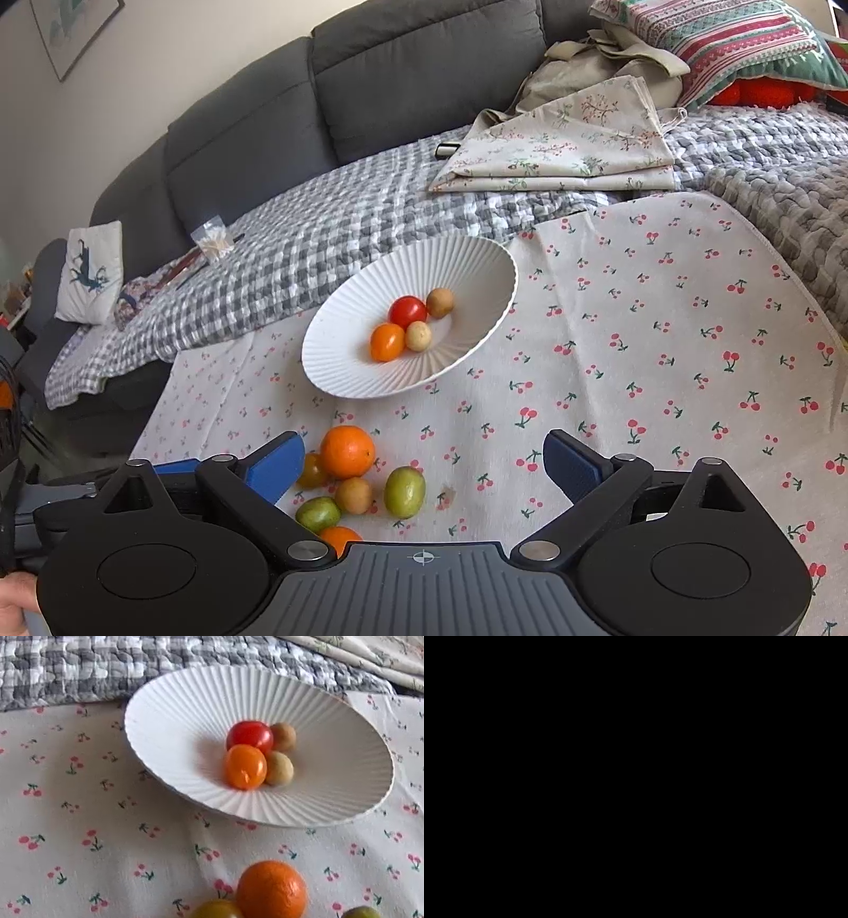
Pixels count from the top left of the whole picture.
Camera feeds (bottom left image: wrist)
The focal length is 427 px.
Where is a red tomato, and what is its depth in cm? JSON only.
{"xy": [250, 735], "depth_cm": 33.2}
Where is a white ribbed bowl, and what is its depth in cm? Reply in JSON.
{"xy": [186, 711], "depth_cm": 35.7}
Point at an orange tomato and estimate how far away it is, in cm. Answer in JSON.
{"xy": [244, 766], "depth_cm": 30.6}
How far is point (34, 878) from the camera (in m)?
0.239
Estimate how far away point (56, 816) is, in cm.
27.7
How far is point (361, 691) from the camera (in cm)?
45.4
